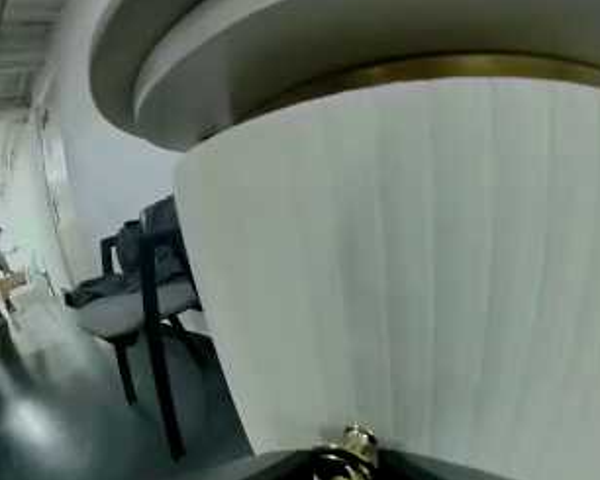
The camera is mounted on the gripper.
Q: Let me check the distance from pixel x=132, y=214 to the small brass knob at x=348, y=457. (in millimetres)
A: 1687mm
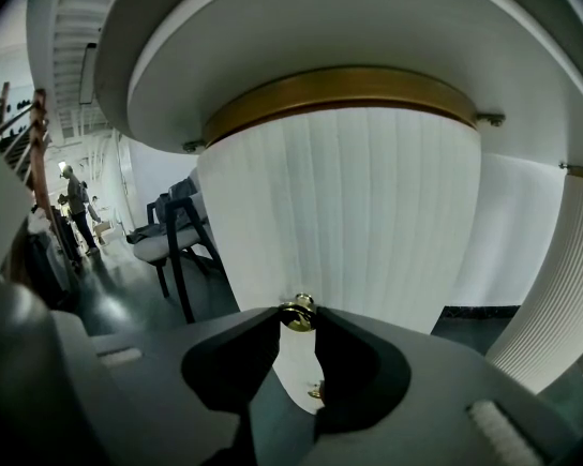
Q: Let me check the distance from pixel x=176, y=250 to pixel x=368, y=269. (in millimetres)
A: 750mm
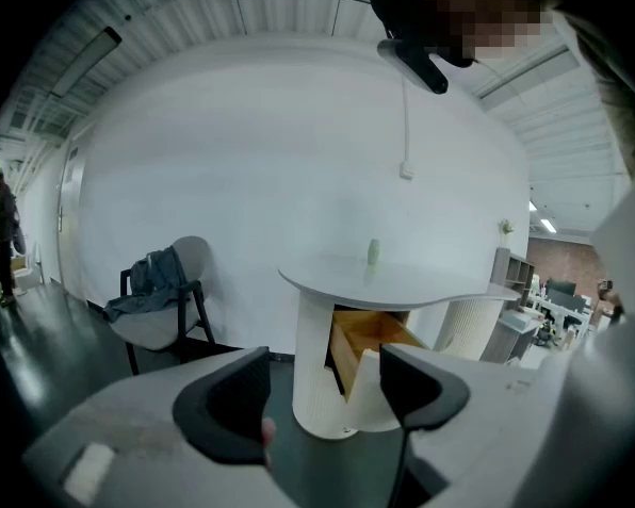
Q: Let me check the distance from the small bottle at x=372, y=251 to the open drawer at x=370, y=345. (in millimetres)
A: 449mm
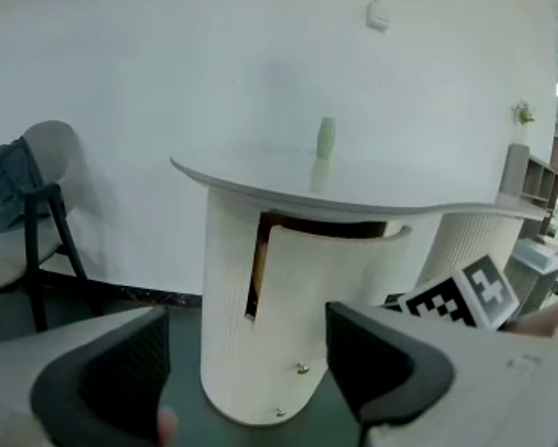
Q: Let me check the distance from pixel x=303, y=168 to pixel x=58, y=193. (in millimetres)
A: 648mm
